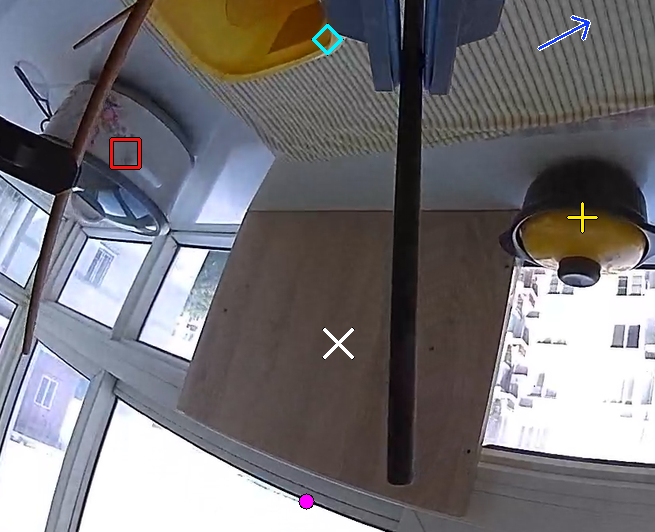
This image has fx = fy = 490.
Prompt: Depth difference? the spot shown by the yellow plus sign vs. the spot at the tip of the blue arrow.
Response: 131 millimeters.

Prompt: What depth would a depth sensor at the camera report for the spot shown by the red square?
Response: 643 millimeters.

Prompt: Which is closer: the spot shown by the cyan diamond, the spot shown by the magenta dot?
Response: The spot shown by the cyan diamond.

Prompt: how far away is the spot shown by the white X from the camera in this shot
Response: 708 millimeters.

